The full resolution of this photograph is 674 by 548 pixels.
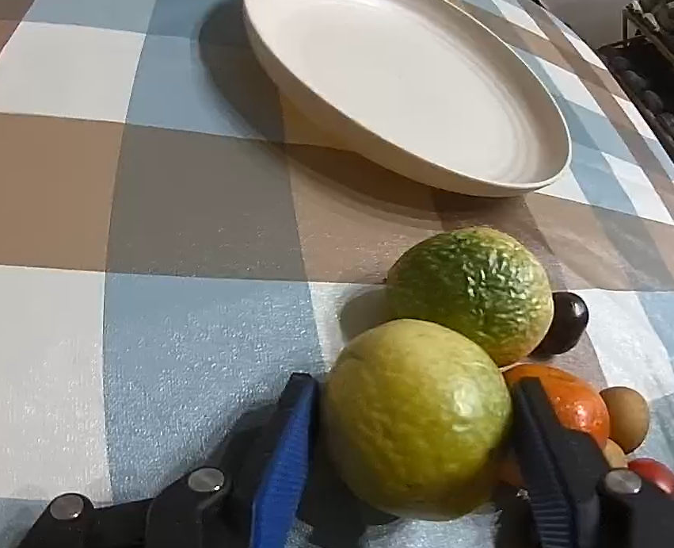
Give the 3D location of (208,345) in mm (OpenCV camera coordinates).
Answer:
(-37, 20, 136)

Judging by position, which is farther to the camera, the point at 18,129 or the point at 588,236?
the point at 588,236

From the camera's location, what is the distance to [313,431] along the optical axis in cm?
11.9

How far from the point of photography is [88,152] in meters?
0.154

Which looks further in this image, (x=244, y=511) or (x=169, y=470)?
(x=169, y=470)

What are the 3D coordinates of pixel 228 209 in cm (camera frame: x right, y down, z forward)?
(-3.8, -2.2, 16.5)

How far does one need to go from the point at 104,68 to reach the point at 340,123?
0.346 feet

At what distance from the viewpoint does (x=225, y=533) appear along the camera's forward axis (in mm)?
74

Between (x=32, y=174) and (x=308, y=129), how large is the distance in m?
0.116

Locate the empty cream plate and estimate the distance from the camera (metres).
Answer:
(403, 77), 0.259 metres

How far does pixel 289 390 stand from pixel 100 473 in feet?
0.178

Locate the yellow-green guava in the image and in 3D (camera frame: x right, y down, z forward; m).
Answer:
(419, 418), at (0.017, 0.031, 0.100)

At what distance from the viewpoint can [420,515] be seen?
10.5 centimetres

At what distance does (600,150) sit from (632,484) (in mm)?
341

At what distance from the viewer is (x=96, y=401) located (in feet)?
0.375

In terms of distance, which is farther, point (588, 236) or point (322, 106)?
point (588, 236)

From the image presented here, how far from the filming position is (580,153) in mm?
317

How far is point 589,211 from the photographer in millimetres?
272

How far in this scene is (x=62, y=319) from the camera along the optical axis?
12.2cm
